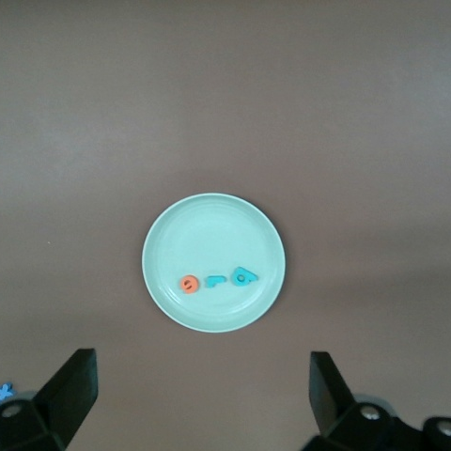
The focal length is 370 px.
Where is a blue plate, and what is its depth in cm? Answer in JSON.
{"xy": [212, 239], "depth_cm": 51.7}
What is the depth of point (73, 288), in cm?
54.6
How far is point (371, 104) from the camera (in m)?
0.484
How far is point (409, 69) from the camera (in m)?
0.475
